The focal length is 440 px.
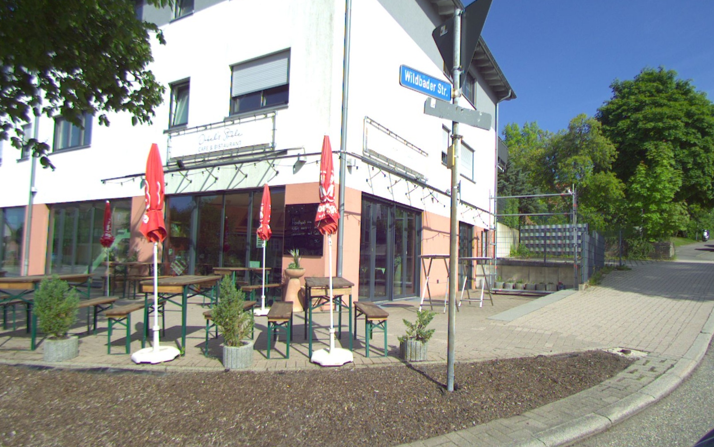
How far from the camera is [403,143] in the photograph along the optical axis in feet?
37.2

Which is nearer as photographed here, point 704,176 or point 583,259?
point 583,259

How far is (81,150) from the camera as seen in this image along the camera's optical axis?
1361 cm

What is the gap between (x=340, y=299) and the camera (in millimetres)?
8646

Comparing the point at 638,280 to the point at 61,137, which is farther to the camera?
the point at 61,137

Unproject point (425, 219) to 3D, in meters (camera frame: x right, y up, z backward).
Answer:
(1.98, 0.12, -12.78)

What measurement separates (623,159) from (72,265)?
99.8 ft

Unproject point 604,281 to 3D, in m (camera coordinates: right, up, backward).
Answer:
(6.74, -1.51, -11.93)

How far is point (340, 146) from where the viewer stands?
8.98 meters

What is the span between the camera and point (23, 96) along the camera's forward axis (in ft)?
19.6

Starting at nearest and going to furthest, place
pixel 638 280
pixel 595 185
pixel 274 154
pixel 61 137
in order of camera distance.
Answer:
pixel 274 154 → pixel 638 280 → pixel 61 137 → pixel 595 185

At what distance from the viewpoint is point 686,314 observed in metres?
7.44

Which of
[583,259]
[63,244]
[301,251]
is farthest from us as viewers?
[63,244]

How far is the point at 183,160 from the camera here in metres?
11.0

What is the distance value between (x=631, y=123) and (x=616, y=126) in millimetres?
1223

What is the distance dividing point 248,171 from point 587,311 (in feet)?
24.0

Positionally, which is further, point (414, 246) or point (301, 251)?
point (414, 246)

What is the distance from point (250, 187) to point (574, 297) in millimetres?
7459

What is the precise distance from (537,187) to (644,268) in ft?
35.1

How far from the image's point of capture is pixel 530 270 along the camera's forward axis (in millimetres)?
16207

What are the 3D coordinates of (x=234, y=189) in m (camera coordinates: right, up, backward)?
(-2.83, 0.75, -10.09)

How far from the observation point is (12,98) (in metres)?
6.16

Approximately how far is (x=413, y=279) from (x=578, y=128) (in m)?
17.4
